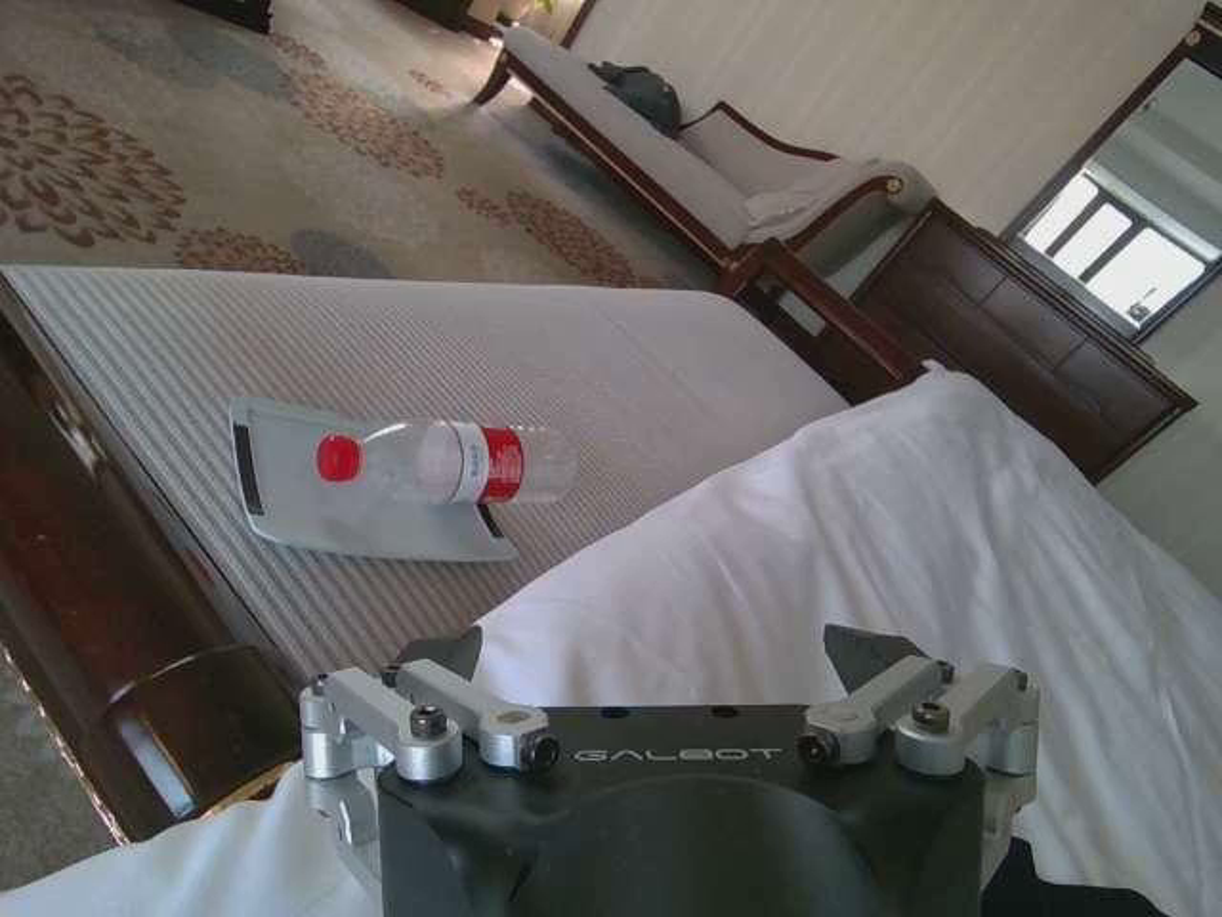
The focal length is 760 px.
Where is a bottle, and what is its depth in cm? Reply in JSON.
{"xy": [417, 459], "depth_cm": 53.9}
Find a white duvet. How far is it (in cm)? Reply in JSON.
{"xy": [919, 516], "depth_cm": 68.4}
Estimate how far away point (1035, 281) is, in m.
2.741
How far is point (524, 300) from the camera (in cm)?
99.7
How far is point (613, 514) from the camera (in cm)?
73.5
